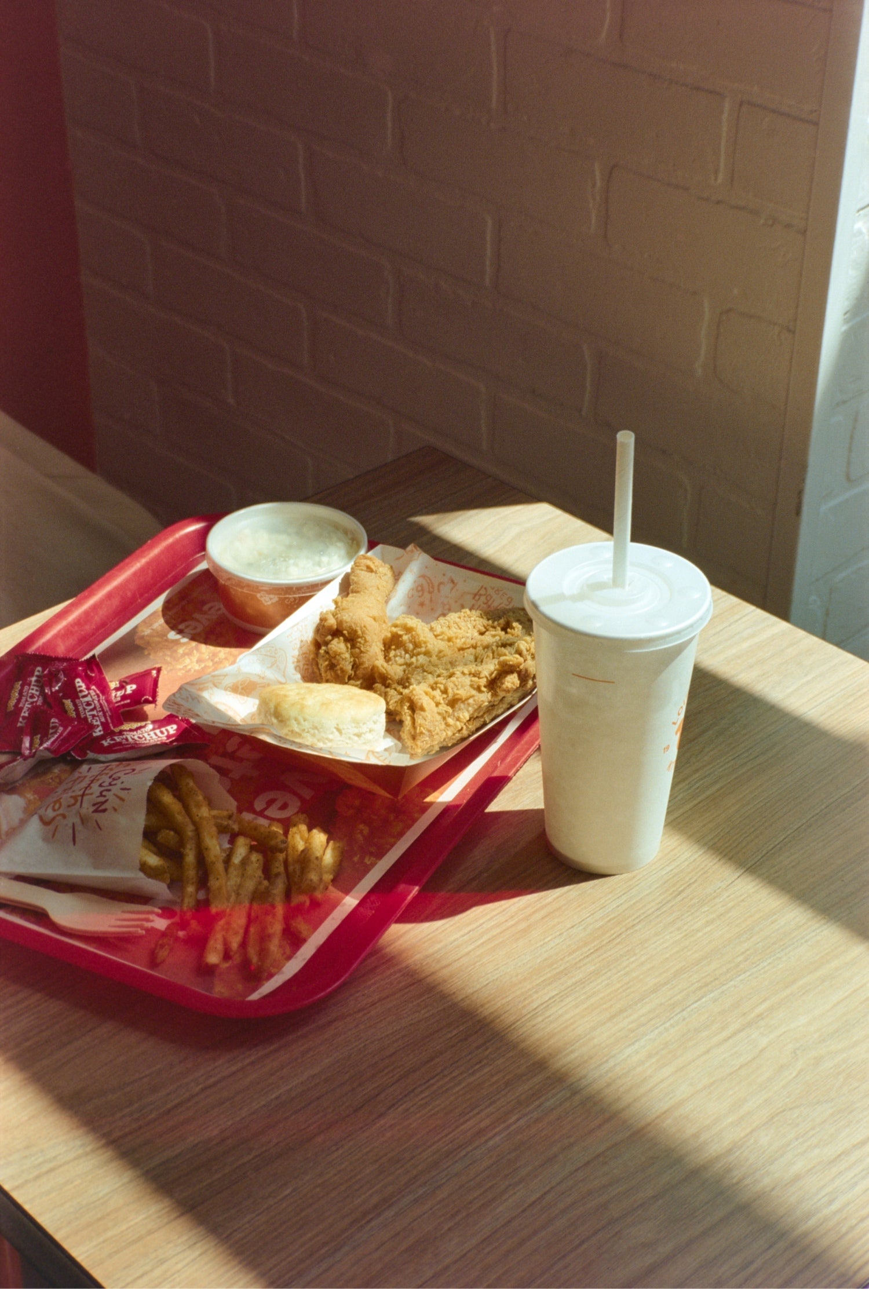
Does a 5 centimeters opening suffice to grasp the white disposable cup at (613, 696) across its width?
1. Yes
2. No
2
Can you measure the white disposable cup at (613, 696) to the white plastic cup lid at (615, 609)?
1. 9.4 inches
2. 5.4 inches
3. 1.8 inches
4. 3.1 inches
3
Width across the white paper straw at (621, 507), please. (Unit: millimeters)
8 millimeters
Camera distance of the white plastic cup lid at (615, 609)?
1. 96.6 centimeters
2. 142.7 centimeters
1
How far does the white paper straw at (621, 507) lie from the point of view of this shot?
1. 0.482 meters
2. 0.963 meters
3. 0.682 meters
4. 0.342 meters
2
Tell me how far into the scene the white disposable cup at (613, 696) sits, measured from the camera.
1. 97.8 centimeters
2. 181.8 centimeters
1
